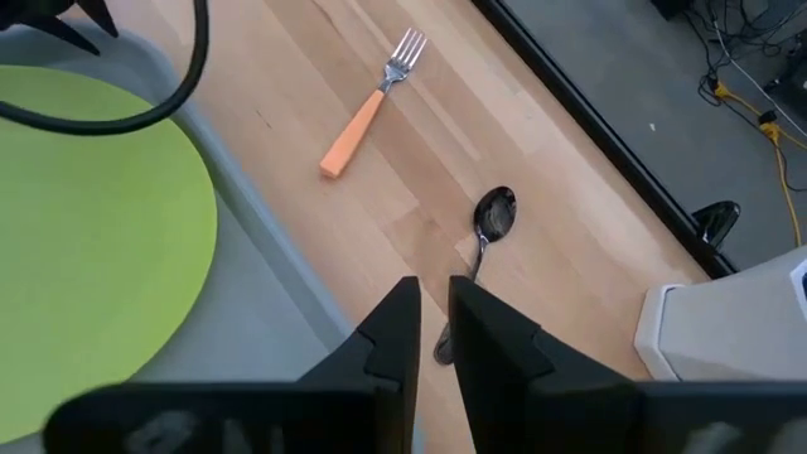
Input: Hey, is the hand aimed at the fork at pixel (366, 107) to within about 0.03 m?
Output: nope
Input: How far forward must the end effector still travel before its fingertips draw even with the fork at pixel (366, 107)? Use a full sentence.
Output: Along the tool axis, the fork at pixel (366, 107) sits beyond the tool tip by 31.2 cm.
